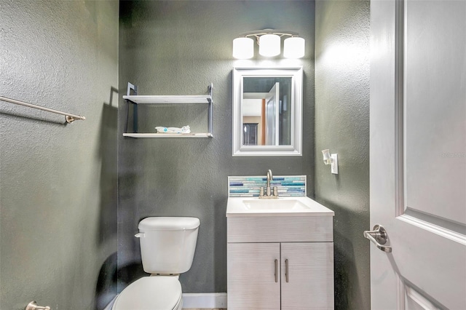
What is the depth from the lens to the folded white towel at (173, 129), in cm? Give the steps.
Edge pixels: (155, 129), (190, 129)
Physical size across the view ~ 25.3 cm
Size in pixels = 190 - 155 = 35 px
Focal length ~ 220 px
Depth = focal length * physical size / size in pixels = 220 * 25.3 / 35 = 159.0 cm
